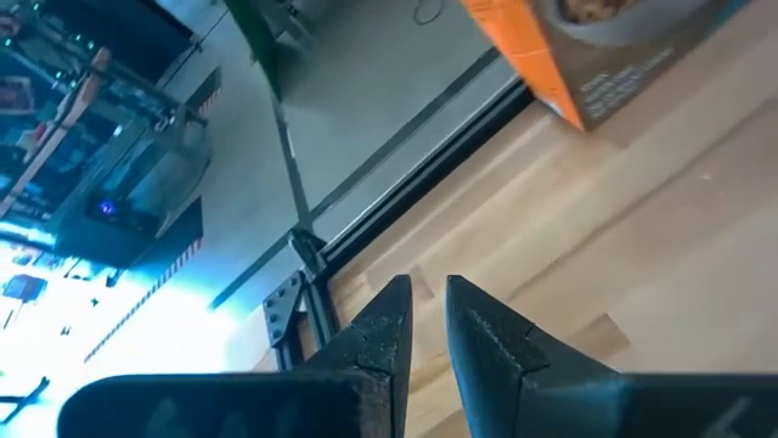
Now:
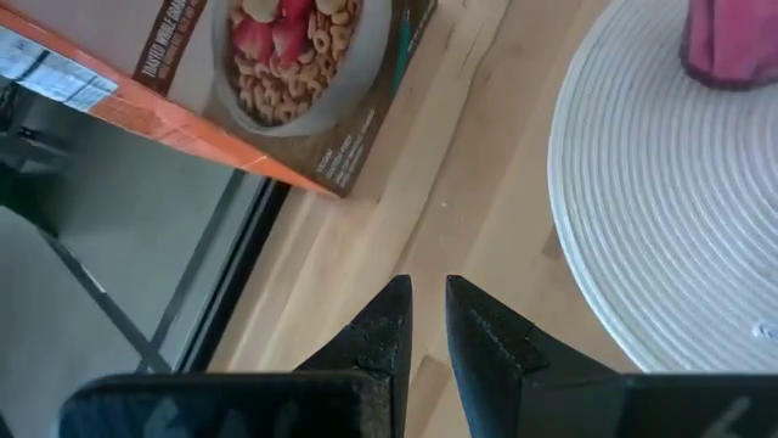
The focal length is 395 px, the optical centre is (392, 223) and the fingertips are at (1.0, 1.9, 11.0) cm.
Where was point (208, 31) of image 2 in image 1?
out of view
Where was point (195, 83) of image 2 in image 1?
out of view
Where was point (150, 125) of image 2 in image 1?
out of view
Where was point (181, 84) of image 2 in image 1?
out of view
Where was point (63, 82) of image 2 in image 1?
out of view
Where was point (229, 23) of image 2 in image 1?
out of view
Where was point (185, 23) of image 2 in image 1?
out of view
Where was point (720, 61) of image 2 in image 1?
out of view
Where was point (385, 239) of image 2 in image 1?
[612, 189]
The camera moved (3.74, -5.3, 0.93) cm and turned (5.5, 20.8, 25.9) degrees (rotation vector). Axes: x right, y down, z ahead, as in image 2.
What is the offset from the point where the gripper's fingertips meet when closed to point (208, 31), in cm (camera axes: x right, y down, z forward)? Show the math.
Same point in image 1: out of view, so can't triangulate
Depth by eye ≈ 21.1 cm
Right of the camera ≈ -10.0 cm
Down from the camera ≈ -10.4 cm
Offset = (right, down, depth) - fingertips = (-10.0, -10.4, 21.1) - (1.0, 1.9, 11.0) = (-11.0, -12.3, 10.1) cm
Between the fingers? no
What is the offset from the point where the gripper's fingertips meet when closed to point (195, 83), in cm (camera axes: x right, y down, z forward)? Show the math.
Same point in image 1: out of view, so can't triangulate
Depth by eye ≈ 21.5 cm
Right of the camera = (x - centre x) · depth / focal length = (195 - 392) · 21.5 / 395 = -10.7 cm
Down from the camera = (y - centre y) · depth / focal length = (83 - 223) · 21.5 / 395 = -7.6 cm
Offset = (right, down, depth) - fingertips = (-10.7, -7.6, 21.5) - (1.0, 1.9, 11.0) = (-11.7, -9.5, 10.5) cm
Between the fingers? no
